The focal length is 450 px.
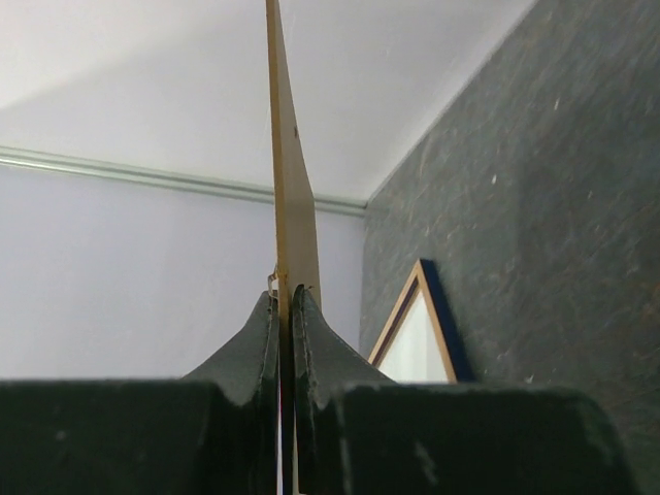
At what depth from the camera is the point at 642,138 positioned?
12.02 inches

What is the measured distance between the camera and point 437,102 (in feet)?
2.079

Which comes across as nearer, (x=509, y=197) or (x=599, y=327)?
(x=599, y=327)

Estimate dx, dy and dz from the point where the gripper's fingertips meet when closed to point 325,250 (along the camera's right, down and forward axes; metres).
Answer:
(0.002, -0.012, 0.832)

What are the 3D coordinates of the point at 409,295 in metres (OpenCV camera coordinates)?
(0.107, 0.065, 0.616)

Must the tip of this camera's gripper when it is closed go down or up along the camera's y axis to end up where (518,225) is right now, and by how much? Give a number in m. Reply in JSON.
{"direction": "up", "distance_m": 0.038}

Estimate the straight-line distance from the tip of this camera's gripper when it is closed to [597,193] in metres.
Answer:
0.285

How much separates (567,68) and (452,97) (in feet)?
0.741

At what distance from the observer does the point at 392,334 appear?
0.671 metres

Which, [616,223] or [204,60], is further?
[204,60]

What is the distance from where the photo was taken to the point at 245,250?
0.941 meters

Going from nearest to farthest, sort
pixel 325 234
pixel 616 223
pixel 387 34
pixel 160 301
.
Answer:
pixel 616 223 → pixel 387 34 → pixel 160 301 → pixel 325 234

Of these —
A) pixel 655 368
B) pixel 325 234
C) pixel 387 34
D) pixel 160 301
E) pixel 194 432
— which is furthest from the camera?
pixel 325 234

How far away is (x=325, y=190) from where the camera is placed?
95.9cm

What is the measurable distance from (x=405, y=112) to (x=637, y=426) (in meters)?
0.509

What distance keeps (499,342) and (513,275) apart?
0.064 metres

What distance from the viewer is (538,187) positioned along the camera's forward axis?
0.403 meters

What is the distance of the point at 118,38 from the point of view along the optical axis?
0.564 m

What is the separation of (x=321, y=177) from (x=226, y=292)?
0.998 feet

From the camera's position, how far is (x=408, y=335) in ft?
2.074

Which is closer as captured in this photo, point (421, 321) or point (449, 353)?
point (449, 353)

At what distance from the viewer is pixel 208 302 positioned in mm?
894

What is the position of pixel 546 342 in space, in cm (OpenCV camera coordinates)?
(17.0, 7.6, 36.6)

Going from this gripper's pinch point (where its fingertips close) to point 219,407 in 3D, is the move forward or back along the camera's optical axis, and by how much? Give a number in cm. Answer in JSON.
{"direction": "back", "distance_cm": 11.2}

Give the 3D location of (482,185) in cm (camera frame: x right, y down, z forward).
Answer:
(16.3, -6.7, 49.7)

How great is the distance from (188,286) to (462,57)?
0.643 metres

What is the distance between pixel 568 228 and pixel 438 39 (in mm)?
297
